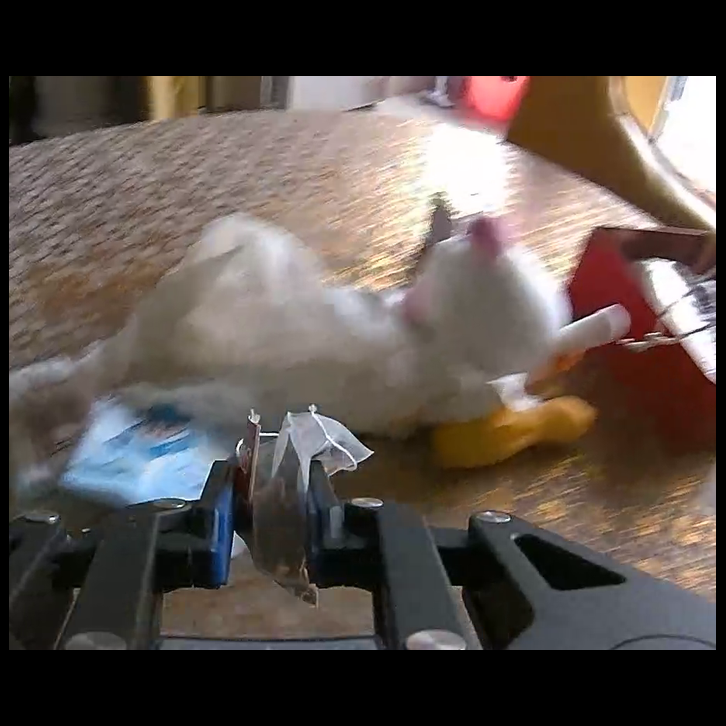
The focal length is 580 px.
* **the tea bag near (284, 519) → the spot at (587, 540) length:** 0.230 m
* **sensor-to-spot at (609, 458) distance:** 0.332 m
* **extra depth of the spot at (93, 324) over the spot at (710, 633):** 0.277 m
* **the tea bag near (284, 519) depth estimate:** 0.115 m
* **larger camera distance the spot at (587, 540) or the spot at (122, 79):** the spot at (122, 79)
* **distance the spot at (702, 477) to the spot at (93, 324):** 0.407 m
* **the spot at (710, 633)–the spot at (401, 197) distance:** 0.498 m
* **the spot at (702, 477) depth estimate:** 0.333 m
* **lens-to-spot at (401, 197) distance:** 0.520 m
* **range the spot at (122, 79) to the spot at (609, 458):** 1.612 m
